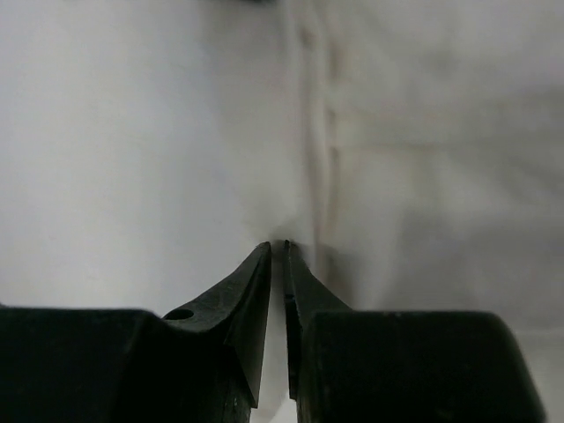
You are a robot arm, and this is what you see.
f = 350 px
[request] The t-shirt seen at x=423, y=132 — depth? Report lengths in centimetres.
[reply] 12.0 centimetres
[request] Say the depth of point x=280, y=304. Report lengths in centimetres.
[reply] 17.7 centimetres
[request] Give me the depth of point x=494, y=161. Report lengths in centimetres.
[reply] 11.3 centimetres
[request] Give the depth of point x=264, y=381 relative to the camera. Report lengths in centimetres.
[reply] 20.2 centimetres
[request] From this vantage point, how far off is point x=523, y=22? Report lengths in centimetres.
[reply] 9.8 centimetres
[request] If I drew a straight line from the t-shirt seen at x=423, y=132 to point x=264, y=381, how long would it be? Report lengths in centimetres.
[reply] 16.3 centimetres
